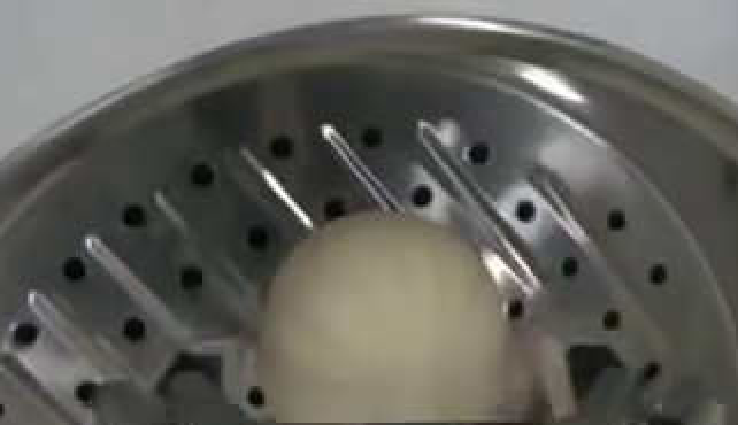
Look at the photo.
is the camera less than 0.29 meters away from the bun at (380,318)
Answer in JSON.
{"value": true}

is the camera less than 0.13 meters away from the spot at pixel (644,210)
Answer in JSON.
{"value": false}

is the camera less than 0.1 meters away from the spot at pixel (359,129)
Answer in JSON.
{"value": false}

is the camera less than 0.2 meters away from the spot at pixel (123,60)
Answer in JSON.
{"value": false}

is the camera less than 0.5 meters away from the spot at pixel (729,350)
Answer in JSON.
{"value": true}

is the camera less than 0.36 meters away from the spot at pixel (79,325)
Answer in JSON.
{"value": true}

